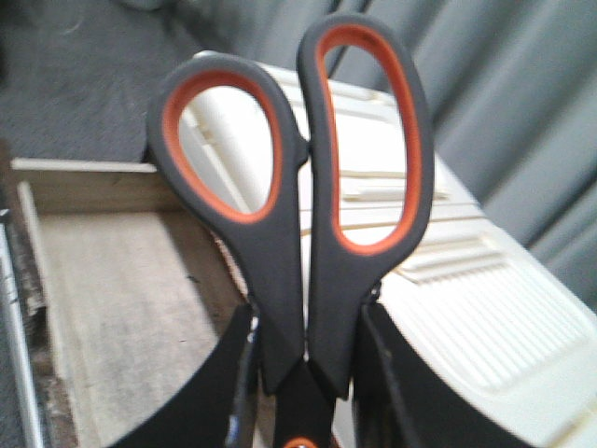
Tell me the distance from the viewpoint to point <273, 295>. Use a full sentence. The distance between the lens and point <273, 295> is 11.1 cm.
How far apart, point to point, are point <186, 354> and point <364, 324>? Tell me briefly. Straight-line distance, point <186, 354> to point <364, 324>: 25.2 cm.
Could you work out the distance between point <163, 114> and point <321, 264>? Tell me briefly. Straight-line distance, point <163, 114> to point <321, 264>: 5.8 cm.
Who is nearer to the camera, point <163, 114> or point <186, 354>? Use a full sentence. Point <163, 114> and point <186, 354> differ in depth, and the closer of them is point <163, 114>.
